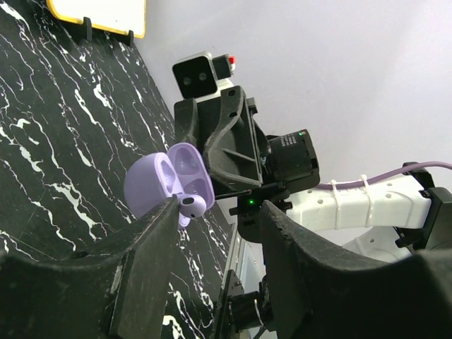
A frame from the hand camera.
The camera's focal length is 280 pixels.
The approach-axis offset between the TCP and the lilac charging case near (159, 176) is 15 mm.
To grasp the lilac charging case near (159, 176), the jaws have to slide left.
